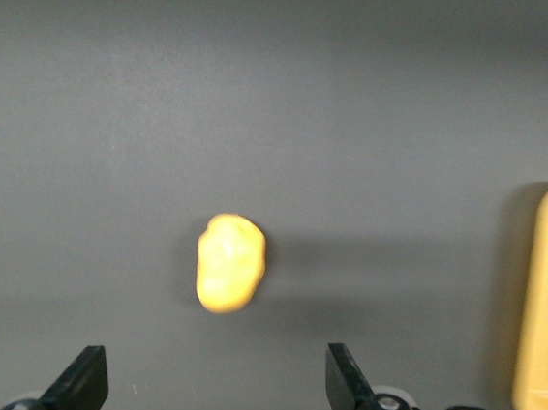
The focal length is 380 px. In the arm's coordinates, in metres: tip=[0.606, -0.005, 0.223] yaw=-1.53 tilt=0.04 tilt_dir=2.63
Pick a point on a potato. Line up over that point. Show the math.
Potato: at (231, 263)
Going straight down, the gripper lands at: (233, 273)
Error right in the picture ≈ -0.002 m
Error up in the picture ≈ 0.009 m
Picture right, in the arm's axes = (cos(yaw), sin(yaw)) = (cos(-1.53), sin(-1.53)) = (0.041, -0.999)
Picture up, in the arm's axes = (-sin(yaw), cos(yaw)) = (0.999, 0.041)
Move = error right × picture right + error up × picture up = -0.002 × (0.041, -0.999) + 0.009 × (0.999, 0.041) = (0.009, 0.002) m
Target = tip + move = (0.606, -0.005) + (0.009, 0.002) = (0.615, -0.003) m
Length of the move = √(0.009² + 0.002²) = 0.009 m
Lined up before the move (within 0.02 m)? 0.009 < 0.02, so yes
